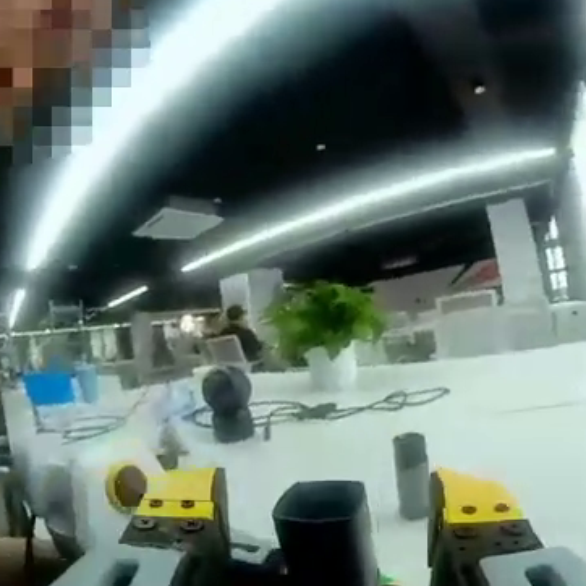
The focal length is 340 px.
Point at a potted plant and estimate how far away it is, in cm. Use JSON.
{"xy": [319, 316], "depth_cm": 91.9}
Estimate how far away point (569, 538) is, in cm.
17.0
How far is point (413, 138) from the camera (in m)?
3.06
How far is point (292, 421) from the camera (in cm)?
68.2
